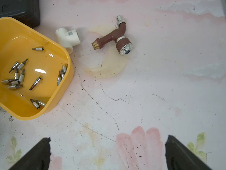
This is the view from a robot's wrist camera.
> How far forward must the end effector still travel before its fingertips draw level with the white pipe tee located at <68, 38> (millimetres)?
Approx. 255 millimetres
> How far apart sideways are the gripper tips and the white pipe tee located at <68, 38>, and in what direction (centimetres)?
Left: 10.1 centimetres
